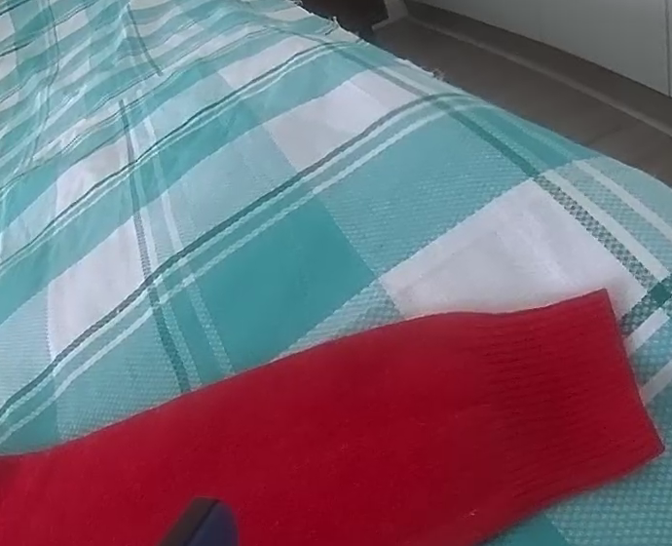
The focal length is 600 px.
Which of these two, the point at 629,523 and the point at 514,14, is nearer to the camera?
the point at 629,523

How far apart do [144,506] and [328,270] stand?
126 millimetres

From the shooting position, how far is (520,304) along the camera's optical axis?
209 millimetres

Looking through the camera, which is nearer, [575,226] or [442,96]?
[575,226]

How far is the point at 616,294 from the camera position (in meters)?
0.20

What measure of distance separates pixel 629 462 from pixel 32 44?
4.517ft

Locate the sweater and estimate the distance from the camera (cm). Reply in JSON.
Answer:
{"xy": [117, 525], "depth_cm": 22.0}

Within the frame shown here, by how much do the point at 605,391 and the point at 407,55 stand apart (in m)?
1.66

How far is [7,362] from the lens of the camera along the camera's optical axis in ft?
1.12

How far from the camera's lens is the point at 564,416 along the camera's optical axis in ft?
0.59

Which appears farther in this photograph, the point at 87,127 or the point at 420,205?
the point at 87,127

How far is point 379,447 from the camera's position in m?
0.20

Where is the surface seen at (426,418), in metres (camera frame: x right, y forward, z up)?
(0.030, 0.197, -0.049)

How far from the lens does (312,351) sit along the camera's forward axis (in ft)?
0.76

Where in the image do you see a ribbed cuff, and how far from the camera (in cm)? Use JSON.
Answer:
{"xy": [575, 388], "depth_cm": 18.3}

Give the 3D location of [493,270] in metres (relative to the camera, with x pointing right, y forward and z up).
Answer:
(0.060, 0.224, 0.001)

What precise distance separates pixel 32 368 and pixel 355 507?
0.23 meters

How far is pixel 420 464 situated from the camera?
188 mm

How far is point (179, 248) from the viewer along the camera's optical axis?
0.32m
